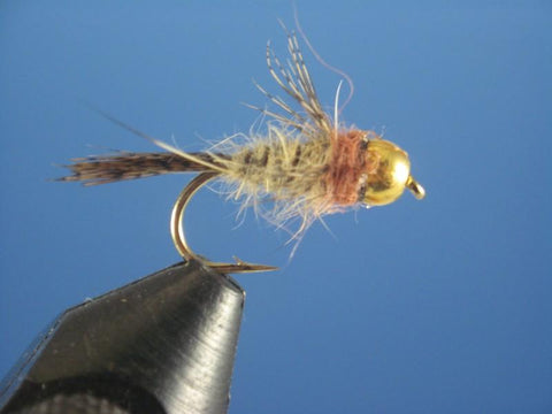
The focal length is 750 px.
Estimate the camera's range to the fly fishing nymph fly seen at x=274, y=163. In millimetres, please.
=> approximately 35 mm
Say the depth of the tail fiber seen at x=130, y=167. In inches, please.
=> approximately 1.3 in
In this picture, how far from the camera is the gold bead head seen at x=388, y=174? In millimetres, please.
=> approximately 35 mm
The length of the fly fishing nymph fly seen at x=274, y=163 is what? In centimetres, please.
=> approximately 1.6 cm
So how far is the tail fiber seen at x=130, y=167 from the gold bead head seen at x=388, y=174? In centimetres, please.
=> approximately 1.2 cm
